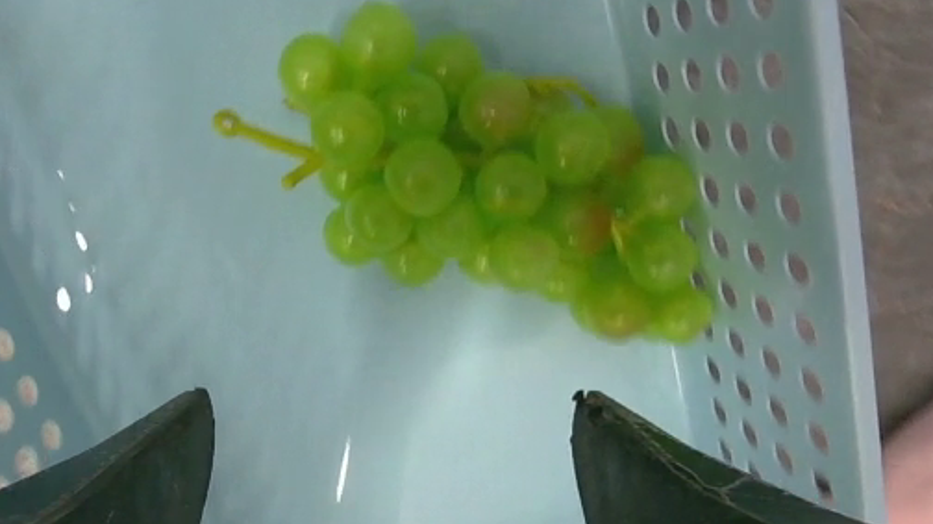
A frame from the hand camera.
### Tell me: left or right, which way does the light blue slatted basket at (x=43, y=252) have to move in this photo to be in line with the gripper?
right

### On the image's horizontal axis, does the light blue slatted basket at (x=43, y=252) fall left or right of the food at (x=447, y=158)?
left

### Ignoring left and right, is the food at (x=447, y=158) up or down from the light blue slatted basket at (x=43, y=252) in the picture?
up

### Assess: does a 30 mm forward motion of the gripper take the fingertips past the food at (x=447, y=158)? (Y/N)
N

